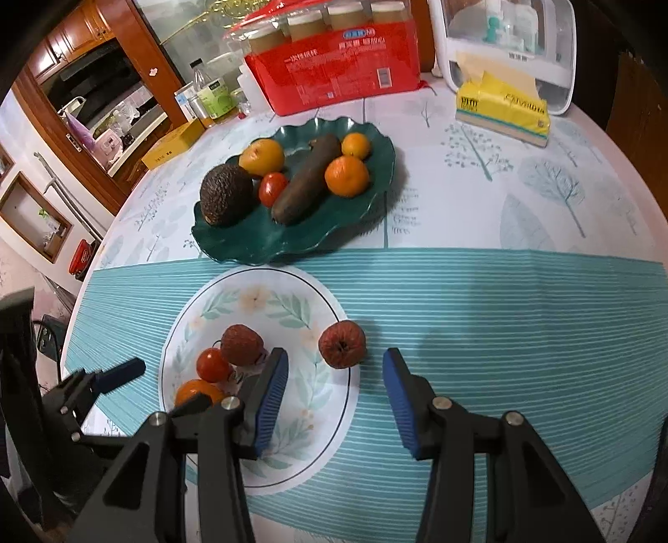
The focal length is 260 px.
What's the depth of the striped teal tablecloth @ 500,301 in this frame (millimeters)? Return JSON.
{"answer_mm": 161}
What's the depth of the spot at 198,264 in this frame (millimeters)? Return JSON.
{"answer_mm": 262}
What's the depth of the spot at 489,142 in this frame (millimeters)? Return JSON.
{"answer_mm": 240}
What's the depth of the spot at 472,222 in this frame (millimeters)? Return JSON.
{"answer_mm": 197}
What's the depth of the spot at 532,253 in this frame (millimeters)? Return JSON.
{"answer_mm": 168}
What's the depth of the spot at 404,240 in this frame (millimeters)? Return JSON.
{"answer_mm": 206}
